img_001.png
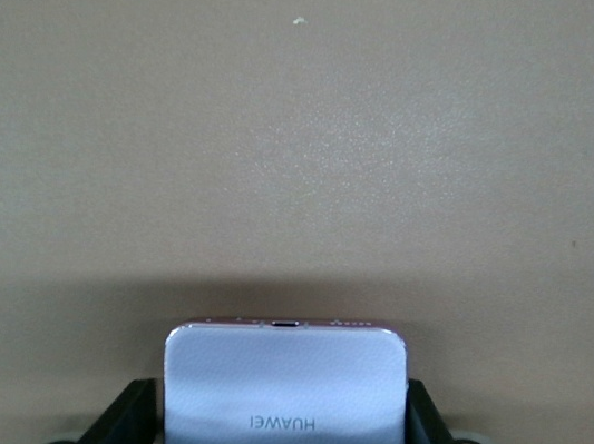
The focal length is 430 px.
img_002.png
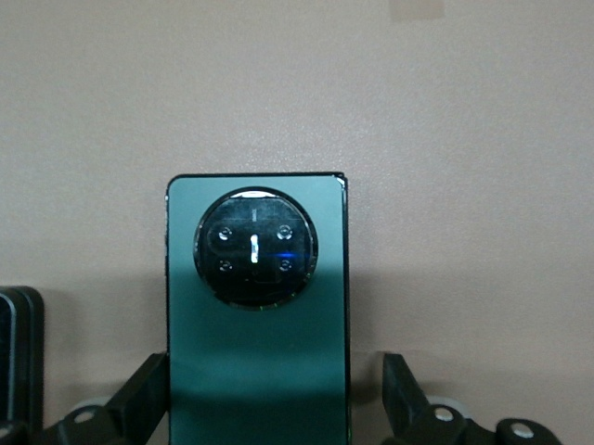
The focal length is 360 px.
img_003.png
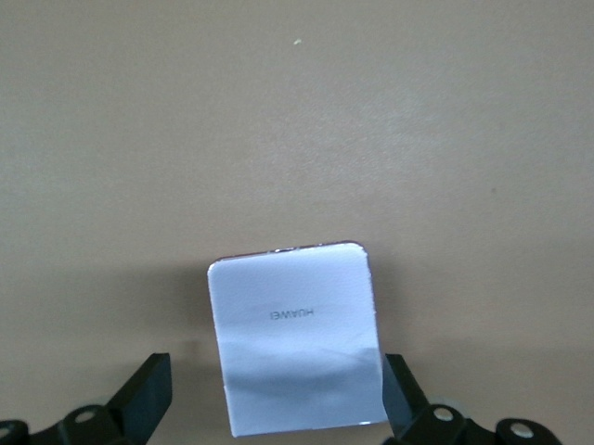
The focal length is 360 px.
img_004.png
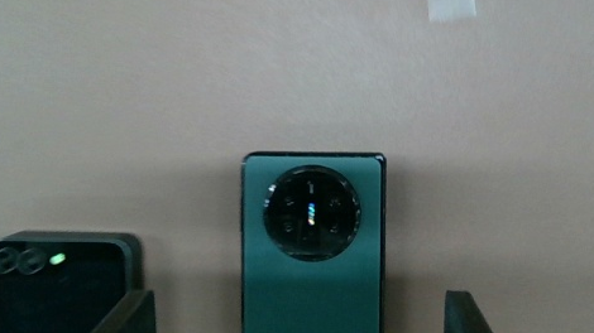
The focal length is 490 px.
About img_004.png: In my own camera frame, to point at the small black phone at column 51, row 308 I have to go down.
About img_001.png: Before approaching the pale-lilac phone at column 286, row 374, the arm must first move 5 mm to the right and 23 mm up.
